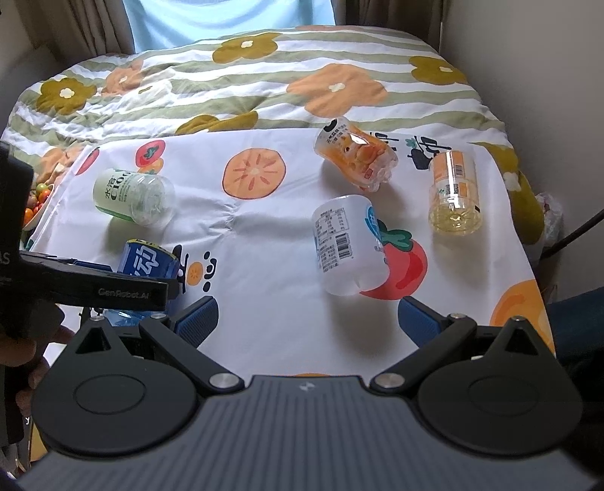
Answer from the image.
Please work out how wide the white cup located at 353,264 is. roughly 5.5 centimeters
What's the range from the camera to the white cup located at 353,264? roughly 22.0 centimeters
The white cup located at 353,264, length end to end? roughly 8.8 centimeters
